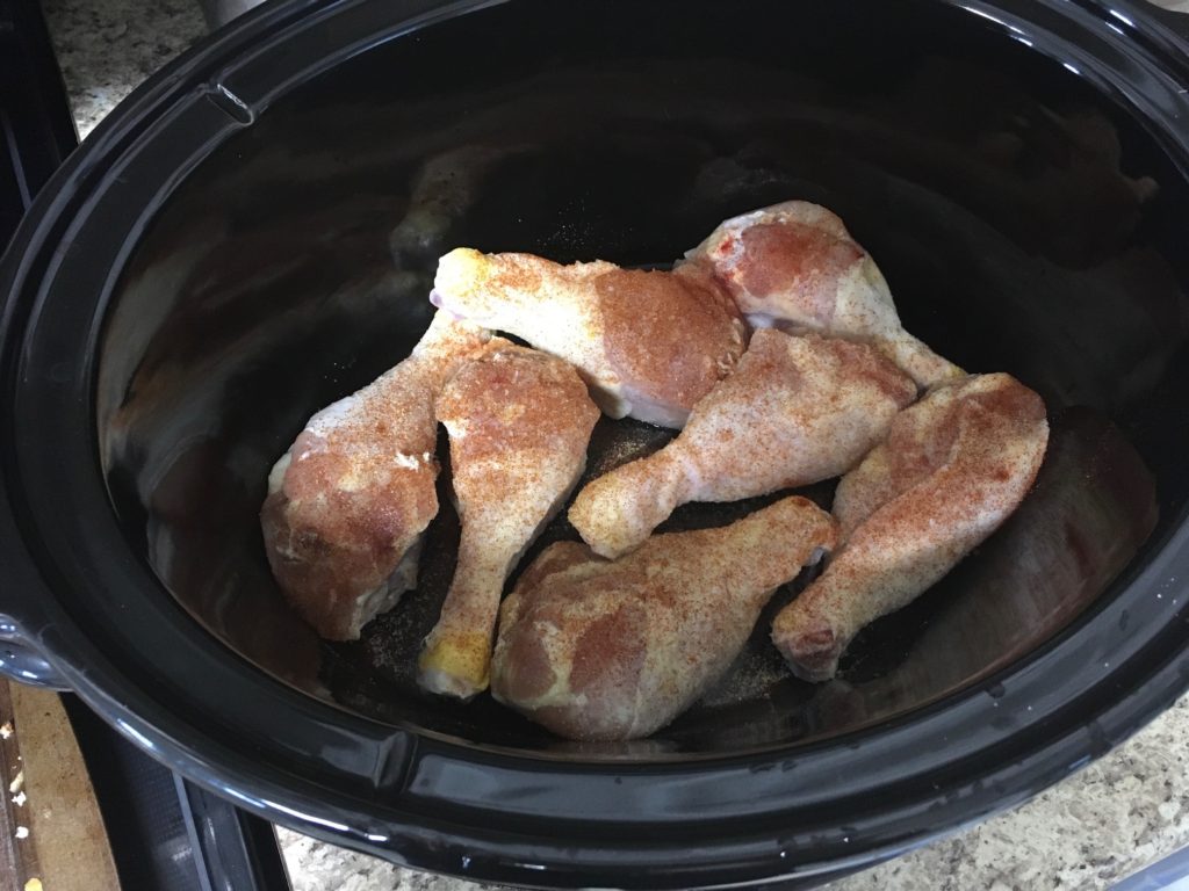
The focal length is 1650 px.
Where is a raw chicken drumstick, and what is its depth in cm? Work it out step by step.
Position in the image: (501, 492)
Edge pixels: (451, 694), (537, 352)
Apparent size = √((537 - 451)² + (694 - 352)²) = 353 px
True size ≈ 12.0 cm
Depth = focal length × true size / apparent size = 1650 × 12.0 / 353 = 56.1 cm
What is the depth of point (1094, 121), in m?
0.532
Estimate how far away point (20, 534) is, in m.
0.437
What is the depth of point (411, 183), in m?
0.594
